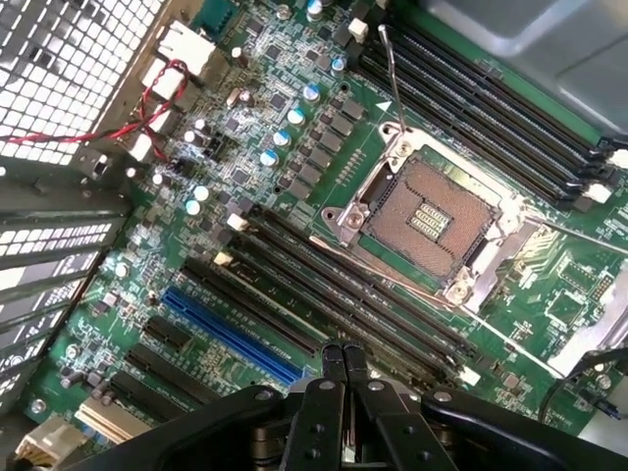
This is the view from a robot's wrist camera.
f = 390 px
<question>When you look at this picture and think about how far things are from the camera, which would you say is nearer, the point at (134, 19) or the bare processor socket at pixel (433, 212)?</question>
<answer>The point at (134, 19).</answer>
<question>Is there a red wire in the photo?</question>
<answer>Yes, there is</answer>
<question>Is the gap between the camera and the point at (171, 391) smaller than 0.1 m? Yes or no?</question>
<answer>No.</answer>
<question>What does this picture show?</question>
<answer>A black gripper is held over a green computer motherboard inside a metal case, with an empty processor socket, long black slots and a blue slot in view.</answer>
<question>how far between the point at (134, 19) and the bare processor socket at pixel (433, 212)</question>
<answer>0.169 m.</answer>
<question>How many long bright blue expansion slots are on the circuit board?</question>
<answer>Just one</answer>
